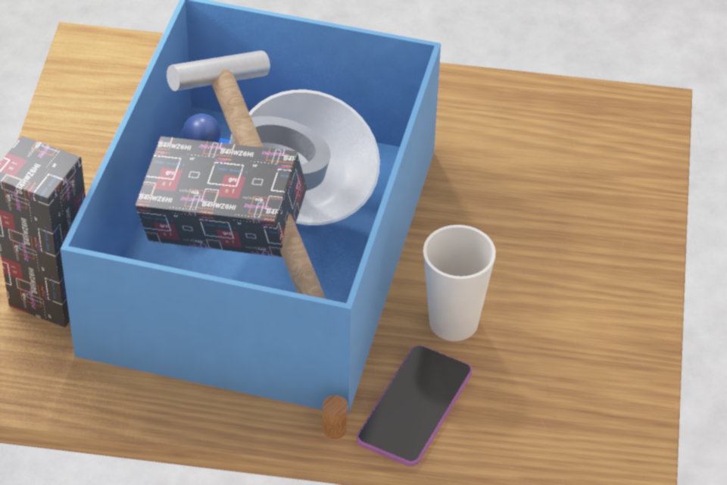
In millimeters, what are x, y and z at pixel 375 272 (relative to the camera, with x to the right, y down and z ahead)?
(13, 31, 2136)

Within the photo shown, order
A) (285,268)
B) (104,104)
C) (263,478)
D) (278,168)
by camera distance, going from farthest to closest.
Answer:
1. (263,478)
2. (104,104)
3. (285,268)
4. (278,168)

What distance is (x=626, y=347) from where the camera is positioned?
2213 millimetres

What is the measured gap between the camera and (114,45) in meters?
2.518

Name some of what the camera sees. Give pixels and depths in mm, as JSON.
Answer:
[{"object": "box", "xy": [220, 195], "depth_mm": 2093}, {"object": "cup", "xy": [457, 279], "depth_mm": 2123}]

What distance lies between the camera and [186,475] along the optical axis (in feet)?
10.657

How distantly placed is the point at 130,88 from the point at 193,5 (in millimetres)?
187

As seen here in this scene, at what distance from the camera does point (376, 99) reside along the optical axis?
236.0 cm

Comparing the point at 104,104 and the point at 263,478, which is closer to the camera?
the point at 104,104

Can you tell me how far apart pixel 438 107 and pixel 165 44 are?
0.361 meters

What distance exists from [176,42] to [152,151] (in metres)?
0.126

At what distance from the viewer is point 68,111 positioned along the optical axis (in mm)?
2439

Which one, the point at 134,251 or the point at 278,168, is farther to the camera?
the point at 134,251

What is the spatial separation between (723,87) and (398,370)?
1864mm

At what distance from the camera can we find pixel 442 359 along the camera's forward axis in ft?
7.171

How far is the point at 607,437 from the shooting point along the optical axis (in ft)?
6.992

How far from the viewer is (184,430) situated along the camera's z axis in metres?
2.126

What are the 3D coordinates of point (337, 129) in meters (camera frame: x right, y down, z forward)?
(-0.029, -0.126, 2.297)
